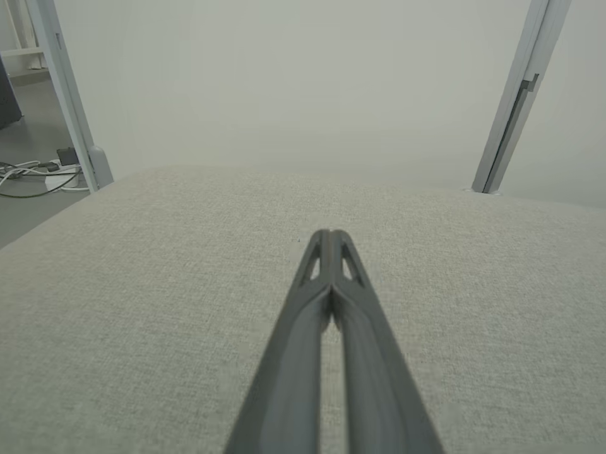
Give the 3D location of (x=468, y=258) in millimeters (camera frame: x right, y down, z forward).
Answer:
(154, 29, 274)

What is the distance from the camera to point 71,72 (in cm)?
79.2

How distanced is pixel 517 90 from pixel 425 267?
0.54 metres

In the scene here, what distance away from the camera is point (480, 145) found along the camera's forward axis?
640 mm

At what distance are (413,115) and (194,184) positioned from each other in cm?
47.3

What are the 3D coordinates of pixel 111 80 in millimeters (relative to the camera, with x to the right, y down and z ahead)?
(-458, -353, 775)

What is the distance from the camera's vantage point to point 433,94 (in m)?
0.61

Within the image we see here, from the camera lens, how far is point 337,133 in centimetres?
70.7

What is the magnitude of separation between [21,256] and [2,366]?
134mm

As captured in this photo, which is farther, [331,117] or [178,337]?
[331,117]

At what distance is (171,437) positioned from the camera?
0.17m

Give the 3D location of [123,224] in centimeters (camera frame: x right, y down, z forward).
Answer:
(-18.5, -0.3, 34.2)

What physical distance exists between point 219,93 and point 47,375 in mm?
659

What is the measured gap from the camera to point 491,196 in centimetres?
39.2

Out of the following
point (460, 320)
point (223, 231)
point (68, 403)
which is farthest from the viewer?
point (223, 231)

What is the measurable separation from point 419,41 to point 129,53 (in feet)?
2.10

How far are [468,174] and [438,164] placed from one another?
0.245ft

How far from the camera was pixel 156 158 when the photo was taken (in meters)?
0.87

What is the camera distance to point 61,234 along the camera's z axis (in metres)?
0.34

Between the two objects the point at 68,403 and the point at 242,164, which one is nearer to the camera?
the point at 68,403

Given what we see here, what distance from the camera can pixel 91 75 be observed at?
0.78m

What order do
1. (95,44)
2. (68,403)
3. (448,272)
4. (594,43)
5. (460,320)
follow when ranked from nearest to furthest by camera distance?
(68,403) < (460,320) < (448,272) < (594,43) < (95,44)

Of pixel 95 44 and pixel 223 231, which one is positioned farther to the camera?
pixel 95 44
